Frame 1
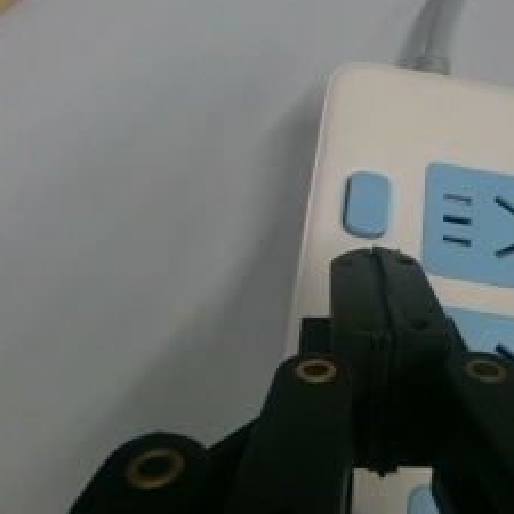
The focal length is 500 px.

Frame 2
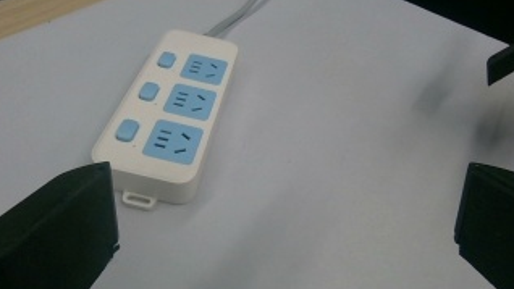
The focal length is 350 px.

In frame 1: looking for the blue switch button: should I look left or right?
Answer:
right
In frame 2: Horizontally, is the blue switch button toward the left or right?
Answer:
left
